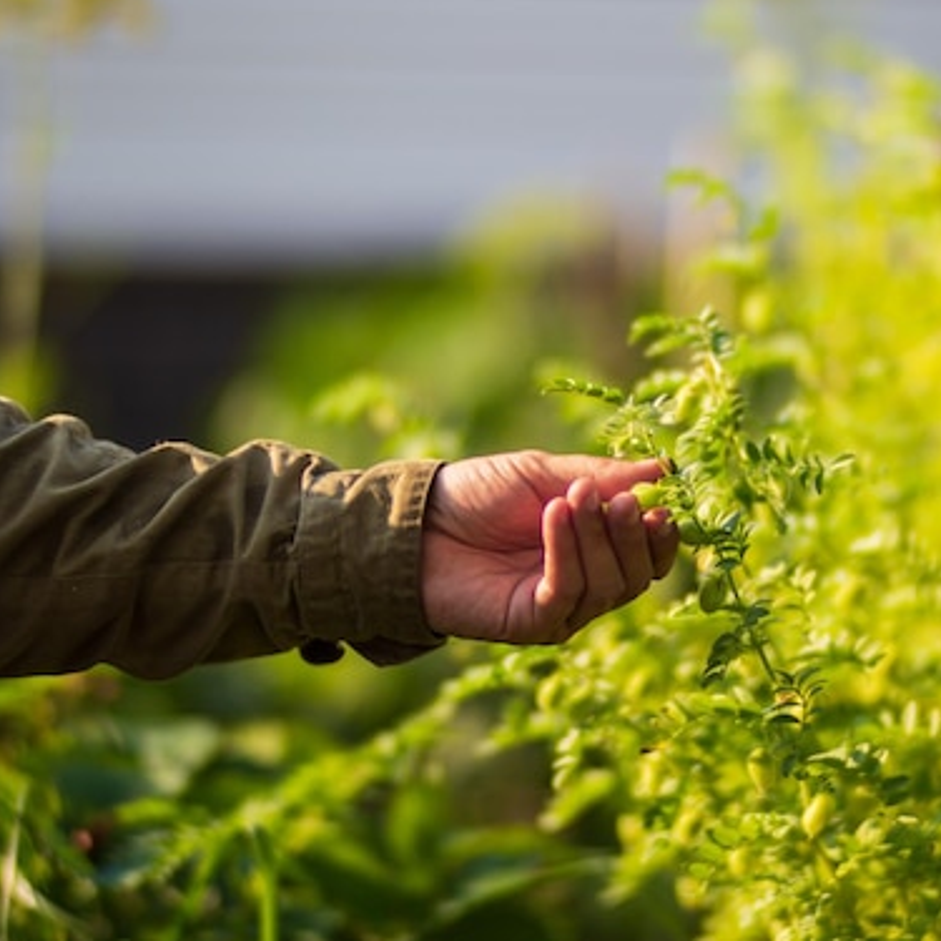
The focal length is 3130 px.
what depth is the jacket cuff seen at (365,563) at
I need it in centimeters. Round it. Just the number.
158
